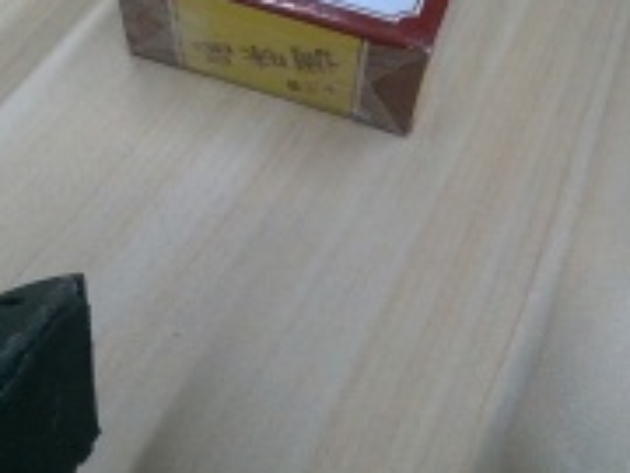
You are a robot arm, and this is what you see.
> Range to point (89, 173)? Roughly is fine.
~143 mm
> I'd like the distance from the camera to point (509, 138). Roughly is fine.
~154 mm
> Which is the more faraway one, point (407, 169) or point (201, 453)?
point (407, 169)
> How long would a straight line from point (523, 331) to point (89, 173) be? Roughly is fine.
~84 mm
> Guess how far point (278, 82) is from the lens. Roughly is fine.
~150 mm
